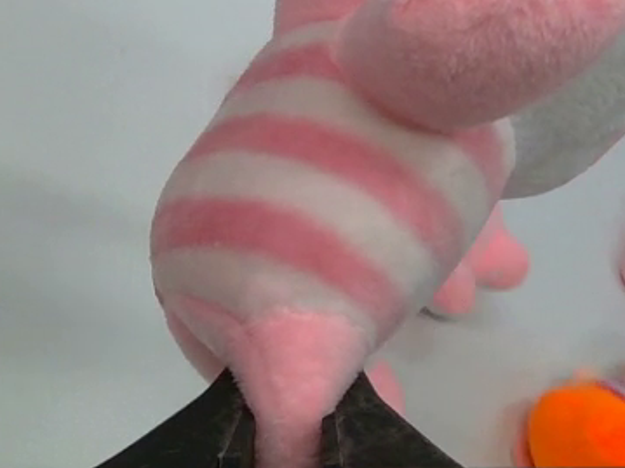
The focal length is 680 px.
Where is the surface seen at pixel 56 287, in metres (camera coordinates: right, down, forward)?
(-0.125, 0.027, 0.334)

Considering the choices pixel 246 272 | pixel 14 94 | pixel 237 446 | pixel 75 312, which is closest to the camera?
pixel 237 446

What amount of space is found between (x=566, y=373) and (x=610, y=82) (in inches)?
13.88

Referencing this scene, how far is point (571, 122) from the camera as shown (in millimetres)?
149

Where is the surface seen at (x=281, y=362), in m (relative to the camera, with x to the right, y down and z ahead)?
(-0.005, 0.020, 0.107)

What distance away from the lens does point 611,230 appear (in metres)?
0.55

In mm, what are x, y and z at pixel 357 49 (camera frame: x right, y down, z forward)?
(8, -32, 122)

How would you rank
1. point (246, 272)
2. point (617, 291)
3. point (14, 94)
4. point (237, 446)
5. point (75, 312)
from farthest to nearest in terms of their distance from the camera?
point (617, 291)
point (14, 94)
point (75, 312)
point (246, 272)
point (237, 446)

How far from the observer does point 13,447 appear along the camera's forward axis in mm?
293

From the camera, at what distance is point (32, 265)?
335mm

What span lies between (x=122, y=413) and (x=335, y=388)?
0.793ft

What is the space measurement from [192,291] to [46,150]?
0.28 m

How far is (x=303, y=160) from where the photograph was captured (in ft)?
0.39

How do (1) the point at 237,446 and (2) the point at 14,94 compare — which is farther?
(2) the point at 14,94

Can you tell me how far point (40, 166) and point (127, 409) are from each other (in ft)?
0.45

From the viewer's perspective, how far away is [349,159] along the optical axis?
119mm

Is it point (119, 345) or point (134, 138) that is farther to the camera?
point (134, 138)

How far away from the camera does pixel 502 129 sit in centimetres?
14.2

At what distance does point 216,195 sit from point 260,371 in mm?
31

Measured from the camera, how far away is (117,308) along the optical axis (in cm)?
34.3

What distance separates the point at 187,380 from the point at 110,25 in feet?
0.73

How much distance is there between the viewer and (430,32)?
4.45 inches

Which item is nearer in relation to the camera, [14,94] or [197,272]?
[197,272]
